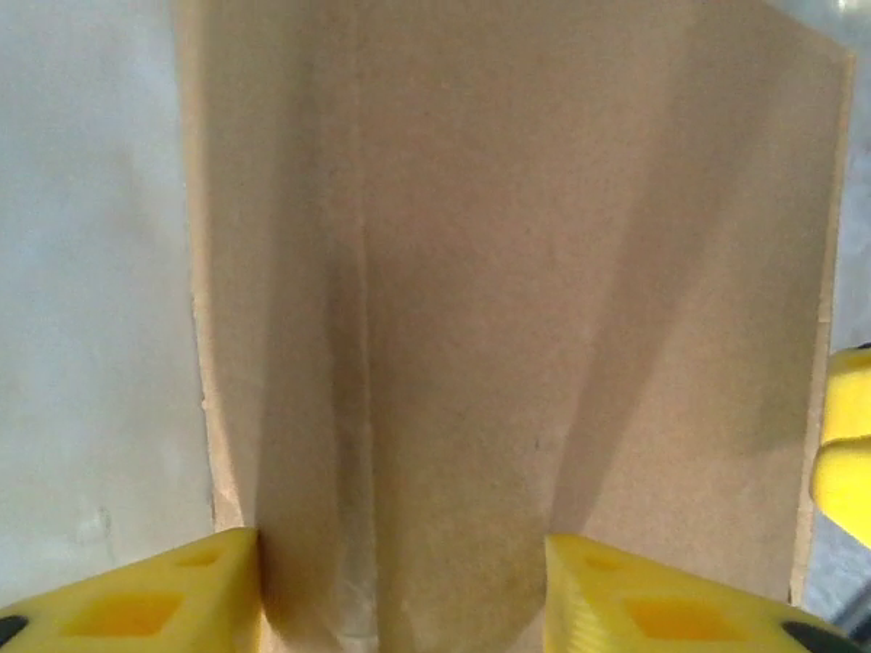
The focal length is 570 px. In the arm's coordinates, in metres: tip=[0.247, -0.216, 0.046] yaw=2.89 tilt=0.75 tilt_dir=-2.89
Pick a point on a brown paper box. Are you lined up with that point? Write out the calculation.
Brown paper box: pixel (514, 247)
Going straight down, the gripper lands at: (401, 561)
Gap right in the image ≈ 0.013 m
Gap up in the image ≈ 0.051 m
Image right, in the arm's axes = (cos(yaw), sin(yaw)) = (cos(2.89), sin(2.89)) = (-0.969, 0.249)
Image up, in the arm's axes = (-sin(yaw), cos(yaw)) = (-0.249, -0.969)
Move = gap right × image right + gap up × image up = 0.013 × (-0.969, 0.249) + 0.051 × (-0.249, -0.969) = (-0.025, -0.046) m
Target = tip + move = (0.247, -0.216) + (-0.025, -0.046) = (0.222, -0.262) m
Length of the move = √((-0.025)² + (-0.046)²) = 0.052 m
Lined up (within 0.02 m)? 0.052 ≥ 0.02, so no
